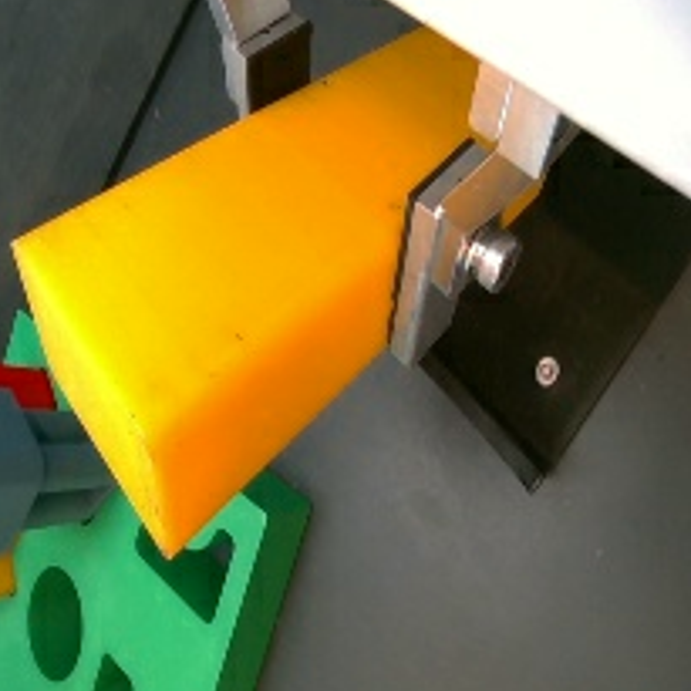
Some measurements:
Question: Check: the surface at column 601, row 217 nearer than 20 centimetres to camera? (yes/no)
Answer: No.

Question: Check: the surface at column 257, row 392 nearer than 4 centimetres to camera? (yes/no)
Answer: No.

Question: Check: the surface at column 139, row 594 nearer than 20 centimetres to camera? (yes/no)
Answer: No.

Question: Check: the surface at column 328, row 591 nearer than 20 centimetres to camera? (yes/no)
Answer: No.

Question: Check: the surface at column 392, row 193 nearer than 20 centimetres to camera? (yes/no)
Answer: Yes.

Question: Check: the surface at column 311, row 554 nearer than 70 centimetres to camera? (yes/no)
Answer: Yes.

